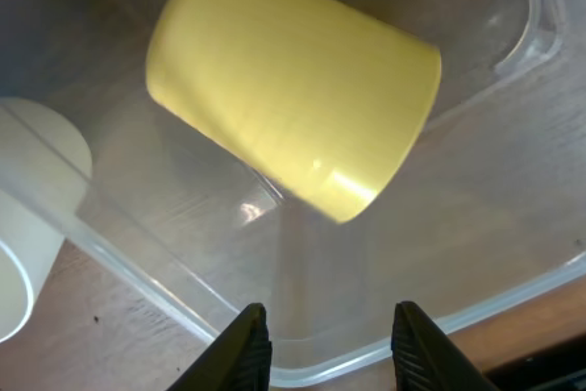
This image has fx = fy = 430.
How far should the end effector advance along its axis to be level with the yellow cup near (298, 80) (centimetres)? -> The yellow cup near (298, 80): 5.0 centimetres.
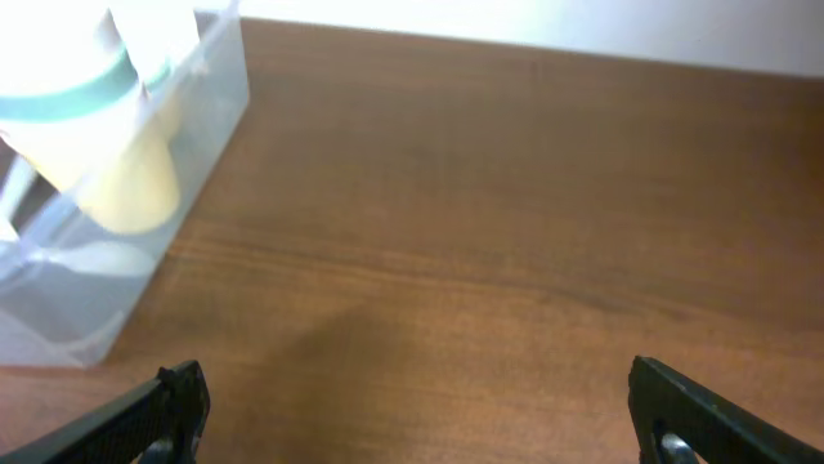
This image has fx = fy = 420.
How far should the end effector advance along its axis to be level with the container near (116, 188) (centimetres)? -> The container near (116, 188): 14.4 centimetres.
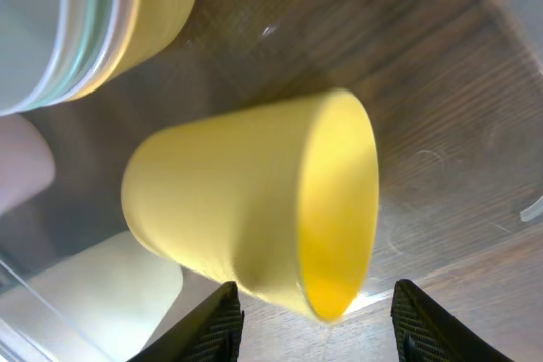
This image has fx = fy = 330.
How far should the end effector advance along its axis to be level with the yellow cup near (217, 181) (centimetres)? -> The yellow cup near (217, 181): 2.1 centimetres.
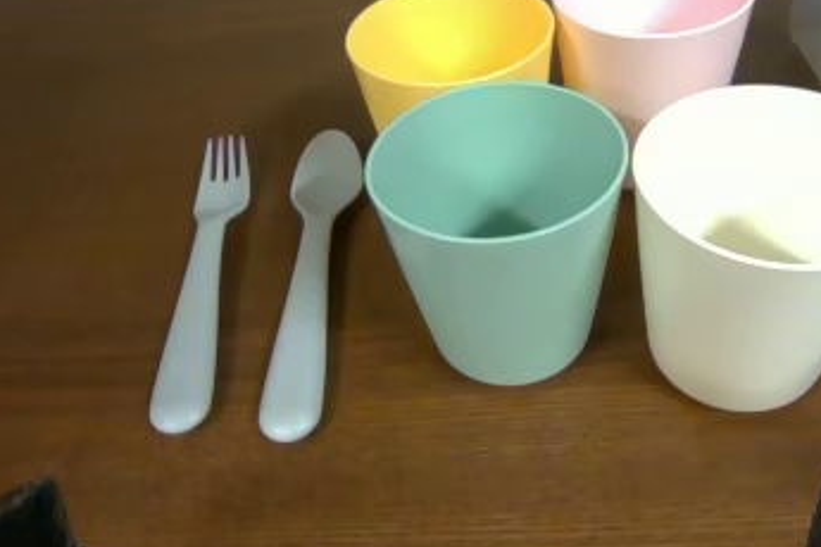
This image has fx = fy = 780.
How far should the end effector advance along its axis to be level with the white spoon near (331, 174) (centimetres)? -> The white spoon near (331, 174): 26.4 centimetres.
